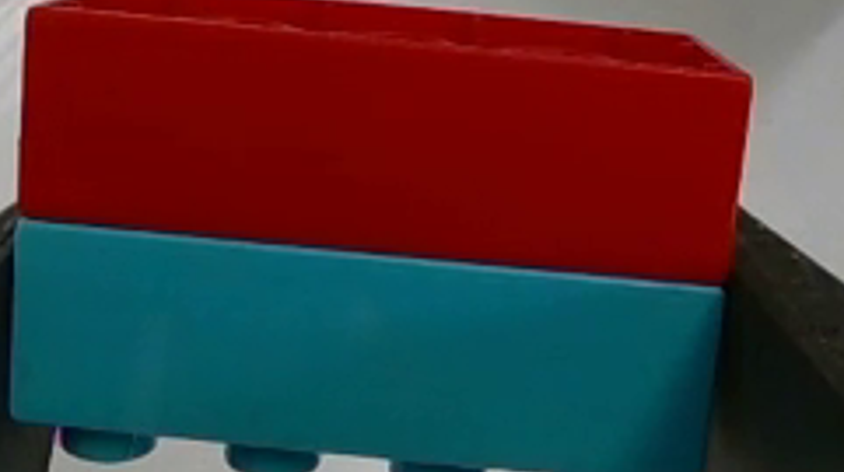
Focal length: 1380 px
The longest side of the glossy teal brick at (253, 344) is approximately 6 cm.
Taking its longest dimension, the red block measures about 6 cm.
